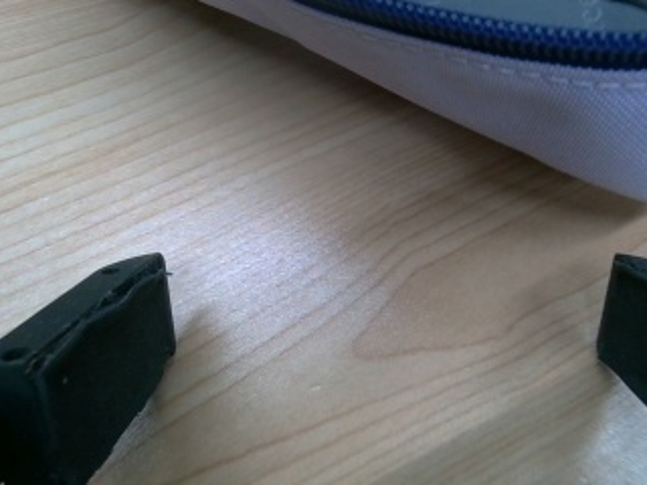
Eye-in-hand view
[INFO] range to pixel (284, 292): 107 mm
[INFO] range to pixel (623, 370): 80 mm
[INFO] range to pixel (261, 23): 126 mm
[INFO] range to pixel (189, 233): 114 mm
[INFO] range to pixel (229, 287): 107 mm
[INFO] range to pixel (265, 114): 130 mm
